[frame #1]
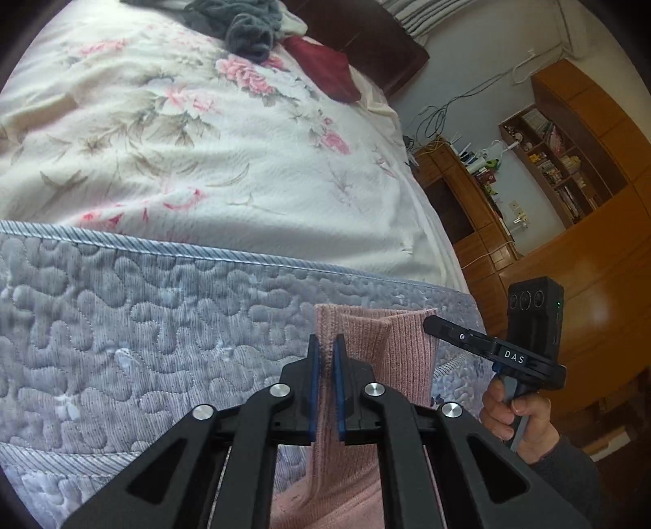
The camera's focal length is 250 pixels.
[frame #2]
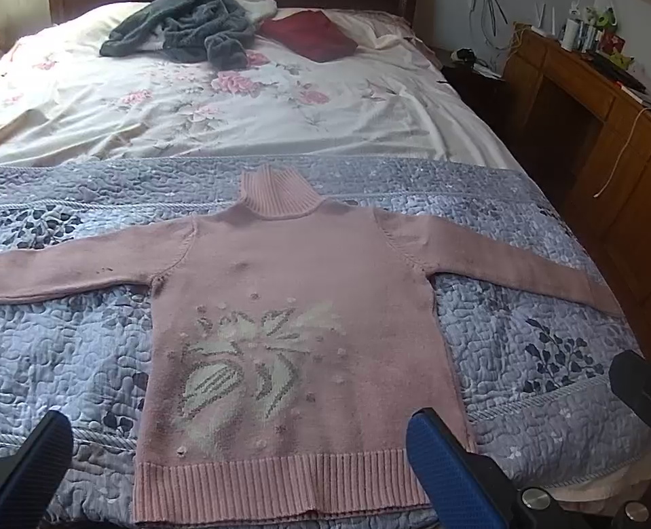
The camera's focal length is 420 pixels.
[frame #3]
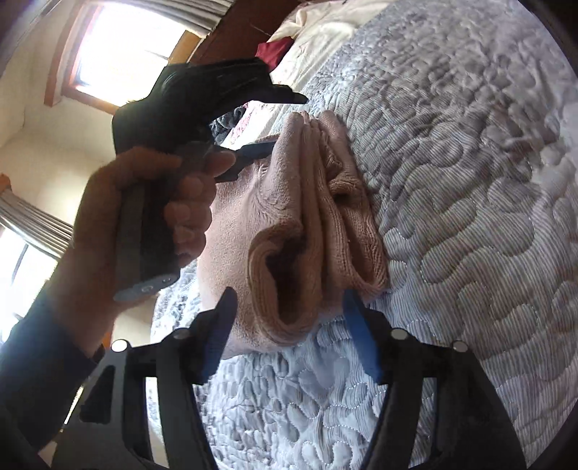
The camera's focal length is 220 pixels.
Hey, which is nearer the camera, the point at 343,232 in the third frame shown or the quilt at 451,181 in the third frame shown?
quilt at 451,181 in the third frame shown

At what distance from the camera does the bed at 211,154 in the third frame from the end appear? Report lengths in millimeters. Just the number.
259

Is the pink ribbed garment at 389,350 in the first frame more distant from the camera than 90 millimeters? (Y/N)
Y

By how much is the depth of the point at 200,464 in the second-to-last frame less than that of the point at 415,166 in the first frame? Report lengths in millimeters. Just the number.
1113

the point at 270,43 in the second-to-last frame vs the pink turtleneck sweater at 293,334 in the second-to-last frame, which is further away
point at 270,43 in the second-to-last frame

